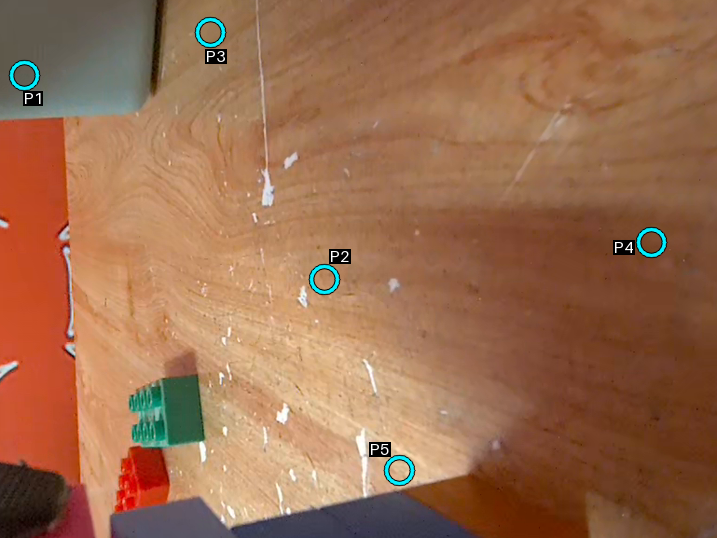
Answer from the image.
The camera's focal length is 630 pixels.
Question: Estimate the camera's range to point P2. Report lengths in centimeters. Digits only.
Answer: 19.6

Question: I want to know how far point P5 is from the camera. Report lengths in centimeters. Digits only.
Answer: 16.5

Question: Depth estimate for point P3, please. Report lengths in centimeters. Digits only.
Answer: 27.8

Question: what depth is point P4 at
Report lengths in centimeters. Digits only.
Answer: 10.8

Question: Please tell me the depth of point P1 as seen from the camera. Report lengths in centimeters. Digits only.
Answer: 30.1

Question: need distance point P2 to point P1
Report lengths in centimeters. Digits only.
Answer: 21.0

